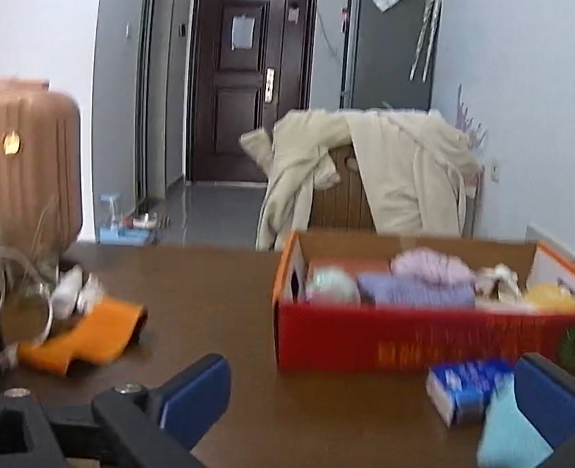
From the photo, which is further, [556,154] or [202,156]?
[202,156]

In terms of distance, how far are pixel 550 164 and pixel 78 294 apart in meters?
1.433

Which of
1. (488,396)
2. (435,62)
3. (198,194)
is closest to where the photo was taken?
(488,396)

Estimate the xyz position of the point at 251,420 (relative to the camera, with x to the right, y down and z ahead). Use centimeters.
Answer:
(-3.1, 14.2, 37.5)

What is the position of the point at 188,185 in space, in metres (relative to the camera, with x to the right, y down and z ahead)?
(-0.971, -0.466, 4.909)

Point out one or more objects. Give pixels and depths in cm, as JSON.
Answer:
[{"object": "purple cloth", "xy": [397, 289], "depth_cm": 50.6}, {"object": "red-orange cardboard box", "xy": [445, 337], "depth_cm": 41.5}, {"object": "orange cloth", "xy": [87, 333], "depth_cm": 47.2}, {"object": "pale green ball", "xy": [333, 287], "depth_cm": 51.0}, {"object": "yellow plush", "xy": [551, 296], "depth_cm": 46.9}, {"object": "blue tissue pack", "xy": [466, 388], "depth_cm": 36.7}]

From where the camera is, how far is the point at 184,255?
2.415 ft

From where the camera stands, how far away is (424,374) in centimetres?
43.1

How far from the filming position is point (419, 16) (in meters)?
2.880

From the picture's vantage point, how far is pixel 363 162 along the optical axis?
48.94 inches

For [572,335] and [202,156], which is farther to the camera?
[202,156]

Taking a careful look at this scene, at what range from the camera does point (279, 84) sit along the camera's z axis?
4.727 meters

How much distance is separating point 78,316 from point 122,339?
0.093 meters

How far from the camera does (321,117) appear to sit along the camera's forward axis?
1.266m

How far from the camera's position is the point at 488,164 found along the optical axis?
6.609 ft

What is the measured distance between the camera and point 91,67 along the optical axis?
2598 millimetres

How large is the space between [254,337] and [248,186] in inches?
172.34

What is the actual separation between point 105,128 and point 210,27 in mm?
2157
